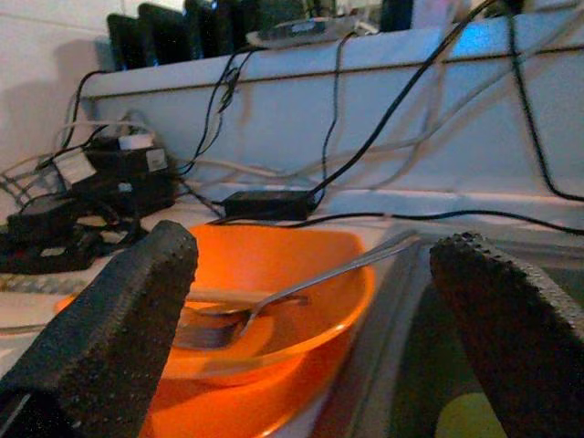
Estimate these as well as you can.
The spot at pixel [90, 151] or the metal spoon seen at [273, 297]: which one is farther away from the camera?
the spot at pixel [90, 151]
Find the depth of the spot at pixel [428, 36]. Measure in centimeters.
39.8 centimeters
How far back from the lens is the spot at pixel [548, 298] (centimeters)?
6.5 centimeters
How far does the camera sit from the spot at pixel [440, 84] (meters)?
0.411 meters
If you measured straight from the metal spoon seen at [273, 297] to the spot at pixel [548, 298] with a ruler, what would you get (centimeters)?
19.7 centimeters
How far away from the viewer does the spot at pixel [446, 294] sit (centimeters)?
9.4 centimeters
